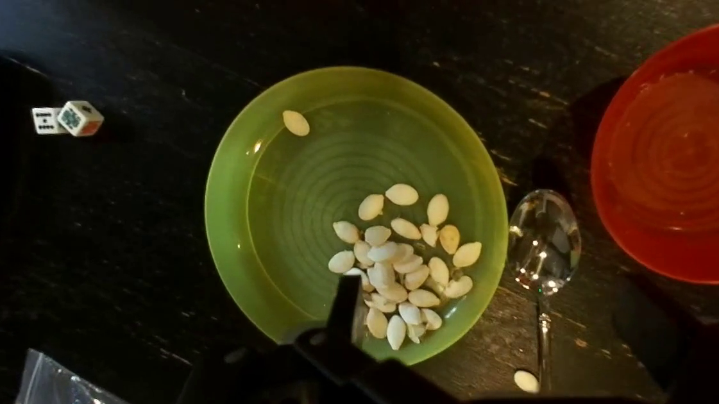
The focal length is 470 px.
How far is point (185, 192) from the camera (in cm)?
31.5
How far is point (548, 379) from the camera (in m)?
0.304
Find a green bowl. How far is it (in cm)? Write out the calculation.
Pixel: (289, 185)
Edge pixels: (207, 185), (506, 237)
Apparent size = sqrt((506 - 207)^2 + (237 - 185)^2) = 303 px
True size ≈ 18.5 cm
Distance from the camera = focal length * true size / apparent size = 470 * 18.5 / 303 = 28.7 cm
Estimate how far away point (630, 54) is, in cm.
25.0
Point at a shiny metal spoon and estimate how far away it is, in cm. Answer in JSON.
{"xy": [543, 229], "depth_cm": 25.9}
